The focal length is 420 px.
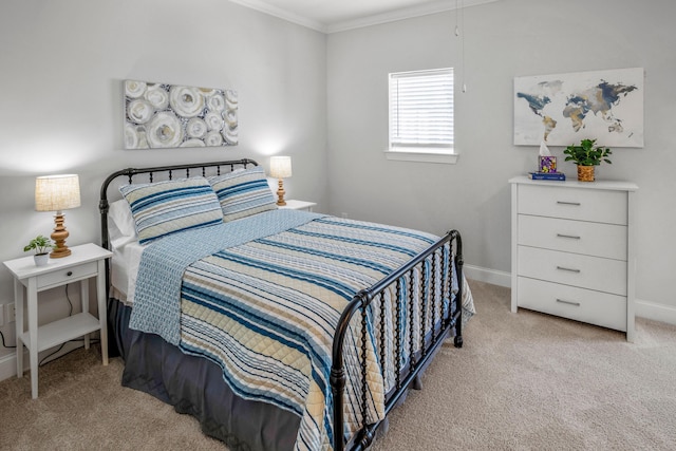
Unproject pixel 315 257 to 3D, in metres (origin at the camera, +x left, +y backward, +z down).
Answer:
(0.13, -2.34, 0.18)

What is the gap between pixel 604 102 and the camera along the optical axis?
10.4 ft

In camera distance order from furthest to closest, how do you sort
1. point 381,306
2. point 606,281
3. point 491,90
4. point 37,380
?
point 491,90 → point 606,281 → point 37,380 → point 381,306

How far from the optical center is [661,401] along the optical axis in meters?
2.22

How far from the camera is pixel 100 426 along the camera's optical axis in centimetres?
212

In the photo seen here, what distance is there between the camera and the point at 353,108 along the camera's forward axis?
4.61 m

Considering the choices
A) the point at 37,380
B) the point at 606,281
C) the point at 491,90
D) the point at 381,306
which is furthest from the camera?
the point at 491,90

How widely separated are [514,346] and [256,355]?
6.05 ft

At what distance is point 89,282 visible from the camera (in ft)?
9.57

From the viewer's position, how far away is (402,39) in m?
4.14

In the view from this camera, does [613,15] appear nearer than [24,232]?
No

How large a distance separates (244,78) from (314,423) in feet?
10.4

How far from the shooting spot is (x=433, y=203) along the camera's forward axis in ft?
13.8

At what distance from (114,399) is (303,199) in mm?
2778

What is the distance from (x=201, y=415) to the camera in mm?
2090

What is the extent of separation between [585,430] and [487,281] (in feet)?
6.64

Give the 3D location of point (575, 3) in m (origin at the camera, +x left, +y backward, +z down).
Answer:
(-1.81, -3.22, -1.69)

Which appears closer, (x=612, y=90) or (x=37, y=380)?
(x=37, y=380)

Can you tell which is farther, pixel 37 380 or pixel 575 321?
pixel 575 321

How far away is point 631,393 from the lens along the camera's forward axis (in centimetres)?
230

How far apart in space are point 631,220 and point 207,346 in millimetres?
2736

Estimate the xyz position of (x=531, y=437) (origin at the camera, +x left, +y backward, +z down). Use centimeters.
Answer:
(-91, -198, 100)

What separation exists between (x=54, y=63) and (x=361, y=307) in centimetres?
245
